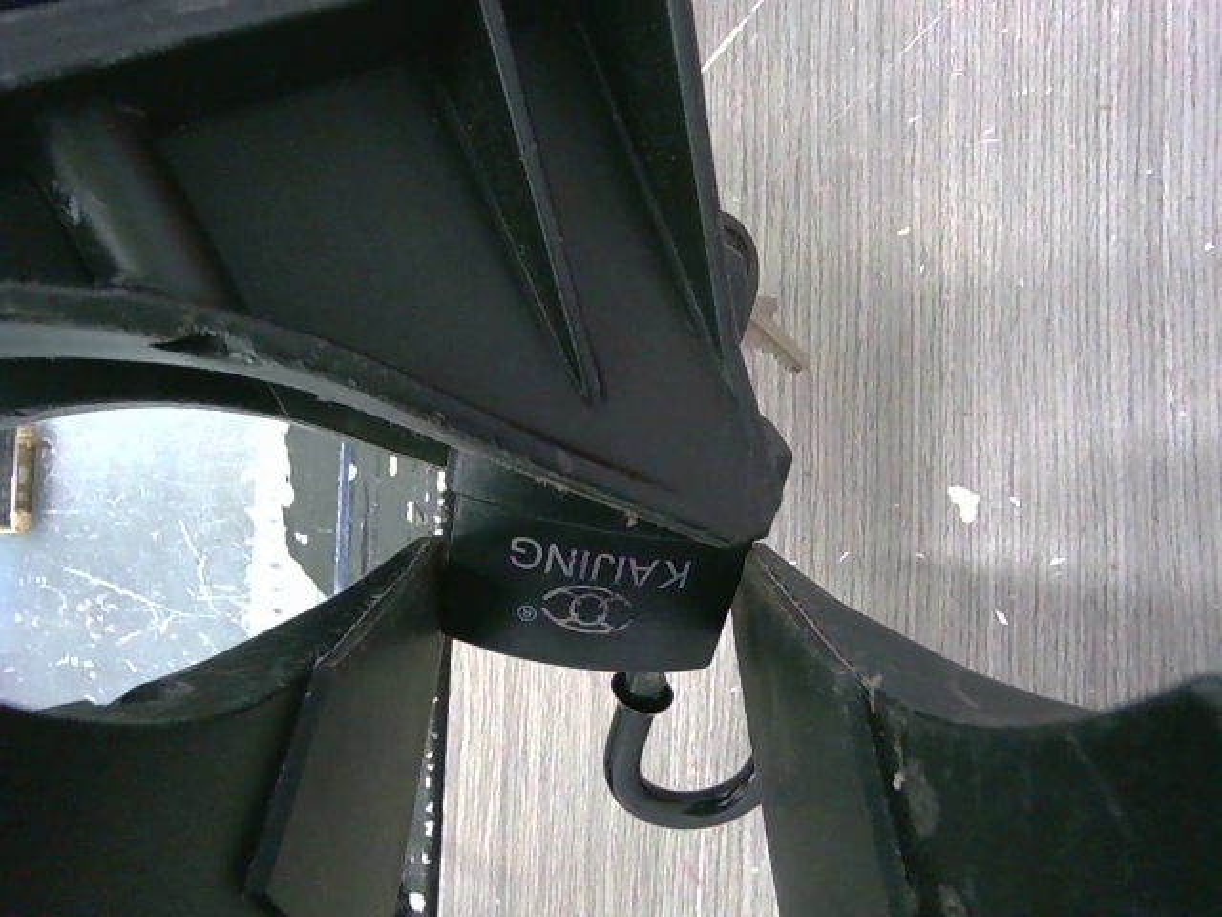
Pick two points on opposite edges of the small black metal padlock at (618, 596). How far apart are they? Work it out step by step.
Real size ≈ 5.1 cm
Edges: (449, 542), (720, 629)
Size in pixels = sqrt((720 - 449)^2 + (629 - 542)^2) = 285 px
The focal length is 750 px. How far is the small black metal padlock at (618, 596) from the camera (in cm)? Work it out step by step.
Distance = focal length * real size / size in pixels = 750 * 5.1 / 285 = 13.4 cm
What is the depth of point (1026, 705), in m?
0.067
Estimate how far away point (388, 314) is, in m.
0.081
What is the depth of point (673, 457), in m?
0.103
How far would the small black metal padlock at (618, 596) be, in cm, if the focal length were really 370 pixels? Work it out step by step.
Distance = focal length * real size / size in pixels = 370 * 5.1 / 285 = 6.6 cm
